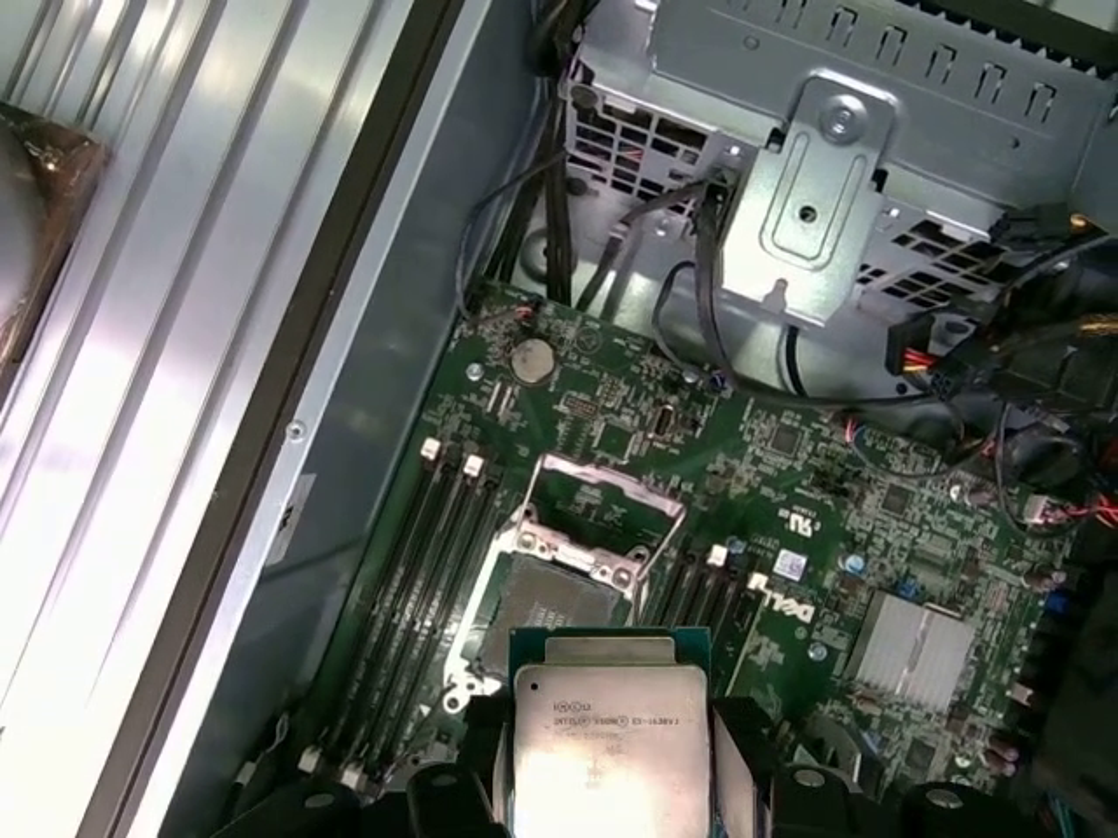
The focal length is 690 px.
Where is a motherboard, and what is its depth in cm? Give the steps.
Pixel: (584, 480)
Edges: (379, 512), (1011, 750)
Size in the image = sqrt((1011 - 379)**2 + (750 - 512)**2) = 675 px
Physical size ~ 31.0 cm
Depth = focal length * physical size / size in the image = 690 * 31.0 / 675 = 31.7 cm
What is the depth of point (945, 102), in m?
0.245
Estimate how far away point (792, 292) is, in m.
0.243
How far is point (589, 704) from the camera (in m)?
0.145
